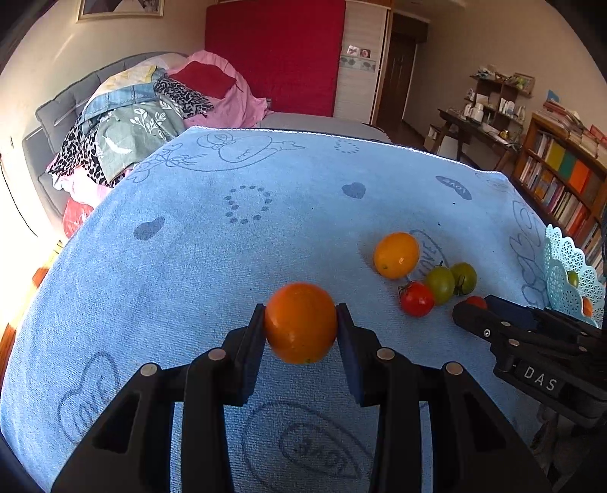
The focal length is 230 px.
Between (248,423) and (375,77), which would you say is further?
(375,77)

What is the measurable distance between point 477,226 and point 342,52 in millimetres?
3288

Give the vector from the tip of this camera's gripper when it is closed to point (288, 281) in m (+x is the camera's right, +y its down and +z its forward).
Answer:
(-0.009, -0.012, 0.043)

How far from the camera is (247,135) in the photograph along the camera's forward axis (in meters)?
0.389

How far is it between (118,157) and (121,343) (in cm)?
79.9

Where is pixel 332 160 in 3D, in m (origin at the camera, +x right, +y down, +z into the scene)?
(0.047, -0.136, 0.333)

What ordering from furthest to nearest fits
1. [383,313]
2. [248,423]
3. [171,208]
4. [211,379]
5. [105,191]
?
[105,191], [171,208], [383,313], [248,423], [211,379]

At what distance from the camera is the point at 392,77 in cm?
385.1

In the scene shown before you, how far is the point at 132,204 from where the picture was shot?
21.9cm

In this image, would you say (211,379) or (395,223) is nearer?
(211,379)

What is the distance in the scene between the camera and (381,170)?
336 millimetres

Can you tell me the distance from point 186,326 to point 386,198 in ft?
0.849

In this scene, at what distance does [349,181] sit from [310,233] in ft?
0.396

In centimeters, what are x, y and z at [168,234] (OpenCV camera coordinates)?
(-12.4, -1.5, 19.4)

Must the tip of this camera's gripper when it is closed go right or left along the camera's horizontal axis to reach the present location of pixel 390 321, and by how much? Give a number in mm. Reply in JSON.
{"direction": "right", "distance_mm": 66}

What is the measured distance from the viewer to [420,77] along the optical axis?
10.756ft

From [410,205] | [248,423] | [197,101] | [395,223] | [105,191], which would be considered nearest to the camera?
[248,423]

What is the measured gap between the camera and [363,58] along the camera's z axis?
2.282 metres

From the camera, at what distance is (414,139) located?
10.741ft

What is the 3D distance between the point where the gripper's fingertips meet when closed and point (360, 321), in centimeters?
5.2

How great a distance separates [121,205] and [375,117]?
348.5 cm

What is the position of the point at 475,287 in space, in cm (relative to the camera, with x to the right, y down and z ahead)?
(17.6, 3.7, 18.6)

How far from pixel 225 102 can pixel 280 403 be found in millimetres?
1545

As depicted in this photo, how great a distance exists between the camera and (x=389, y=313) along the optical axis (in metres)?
0.162

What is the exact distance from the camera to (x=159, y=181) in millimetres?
255

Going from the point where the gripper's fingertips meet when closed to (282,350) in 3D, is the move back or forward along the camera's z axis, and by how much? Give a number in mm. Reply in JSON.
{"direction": "back", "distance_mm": 30}

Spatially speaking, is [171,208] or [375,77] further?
[375,77]
